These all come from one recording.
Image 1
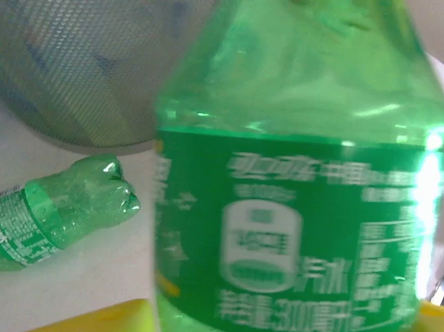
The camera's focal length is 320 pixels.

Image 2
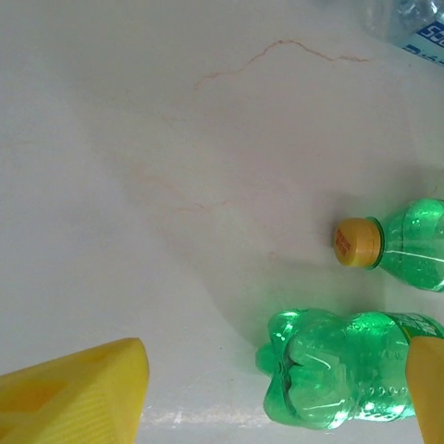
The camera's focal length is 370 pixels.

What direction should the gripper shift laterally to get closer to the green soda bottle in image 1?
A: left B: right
A
